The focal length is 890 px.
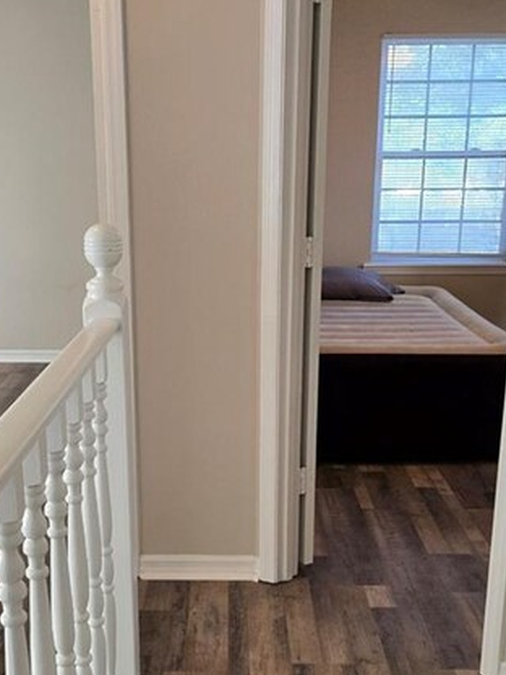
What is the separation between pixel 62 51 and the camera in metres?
6.09

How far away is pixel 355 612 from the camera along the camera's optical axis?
2.80 metres

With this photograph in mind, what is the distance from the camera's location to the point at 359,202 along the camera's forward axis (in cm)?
678

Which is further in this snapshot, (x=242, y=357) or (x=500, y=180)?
(x=500, y=180)

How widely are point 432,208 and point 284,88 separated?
435 centimetres

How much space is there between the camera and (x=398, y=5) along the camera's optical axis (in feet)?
21.6

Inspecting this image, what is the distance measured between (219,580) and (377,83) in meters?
4.59

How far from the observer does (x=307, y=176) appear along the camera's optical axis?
285 centimetres

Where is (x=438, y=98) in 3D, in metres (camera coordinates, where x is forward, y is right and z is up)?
(6.75, 1.33, 1.70)

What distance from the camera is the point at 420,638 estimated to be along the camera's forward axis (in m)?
2.66

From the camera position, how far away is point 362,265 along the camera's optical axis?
22.4ft

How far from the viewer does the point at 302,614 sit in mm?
2792

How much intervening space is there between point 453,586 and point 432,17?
4.75 meters

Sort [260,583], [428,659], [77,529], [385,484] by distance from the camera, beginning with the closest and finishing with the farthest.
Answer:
[77,529], [428,659], [260,583], [385,484]

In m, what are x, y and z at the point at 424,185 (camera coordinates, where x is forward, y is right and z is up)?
(6.84, 1.26, 1.10)

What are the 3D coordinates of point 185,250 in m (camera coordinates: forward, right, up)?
(2.88, -0.22, 0.27)

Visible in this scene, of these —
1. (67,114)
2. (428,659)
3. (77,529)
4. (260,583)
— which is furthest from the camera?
(67,114)

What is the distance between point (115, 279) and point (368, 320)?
327 centimetres

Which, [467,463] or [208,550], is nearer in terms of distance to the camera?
[208,550]

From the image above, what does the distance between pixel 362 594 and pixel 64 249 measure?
401cm

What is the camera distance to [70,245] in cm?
625

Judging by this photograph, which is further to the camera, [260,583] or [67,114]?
[67,114]

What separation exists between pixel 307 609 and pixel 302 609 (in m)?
0.02
